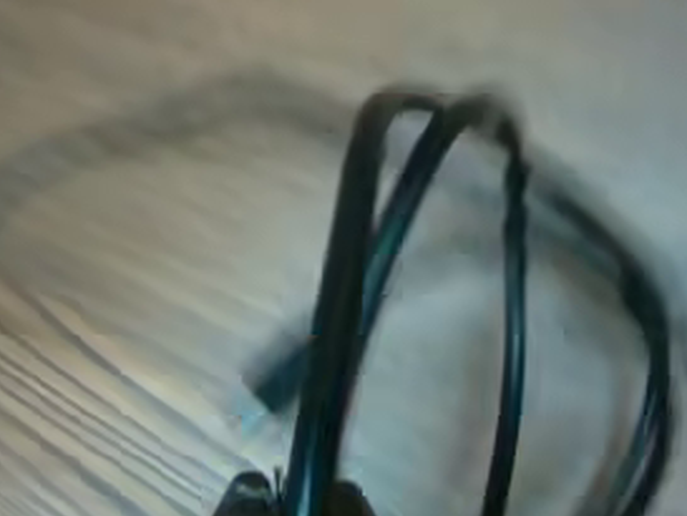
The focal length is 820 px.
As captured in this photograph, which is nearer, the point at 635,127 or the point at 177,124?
the point at 635,127

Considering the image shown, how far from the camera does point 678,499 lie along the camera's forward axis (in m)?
0.226

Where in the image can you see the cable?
(361, 275)

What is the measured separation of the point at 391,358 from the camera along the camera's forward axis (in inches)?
9.55

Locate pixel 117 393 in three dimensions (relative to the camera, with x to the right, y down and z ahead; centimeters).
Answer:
(-7.1, 4.2, 25.4)

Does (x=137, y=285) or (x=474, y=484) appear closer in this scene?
(x=474, y=484)

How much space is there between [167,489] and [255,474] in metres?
0.028

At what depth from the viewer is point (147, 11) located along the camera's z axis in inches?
10.68

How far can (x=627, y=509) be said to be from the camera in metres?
0.228

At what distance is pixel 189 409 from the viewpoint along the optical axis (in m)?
0.250

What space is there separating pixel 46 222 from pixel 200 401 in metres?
0.079

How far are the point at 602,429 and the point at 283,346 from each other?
3.70 inches

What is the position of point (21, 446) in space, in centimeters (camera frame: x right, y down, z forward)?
(-10.2, 5.9, 25.6)

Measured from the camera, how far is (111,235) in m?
0.262

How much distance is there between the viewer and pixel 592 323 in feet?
0.773

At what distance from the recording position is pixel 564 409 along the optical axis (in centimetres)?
23.4

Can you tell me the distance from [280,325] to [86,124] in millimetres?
95
